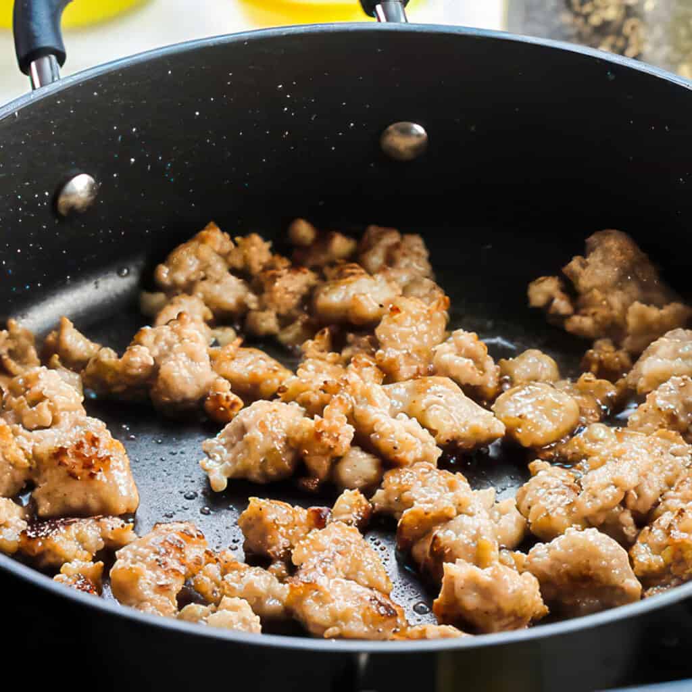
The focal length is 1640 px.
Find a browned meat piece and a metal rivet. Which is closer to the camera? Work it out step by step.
Browned meat piece: at (342, 609), depth ≈ 43.9 cm
Metal rivet: at (404, 141), depth ≈ 57.7 cm
Comparison: 43.9 < 57.7
Answer: browned meat piece
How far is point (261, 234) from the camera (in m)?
0.59
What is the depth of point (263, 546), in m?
0.47
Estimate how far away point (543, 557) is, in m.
0.46
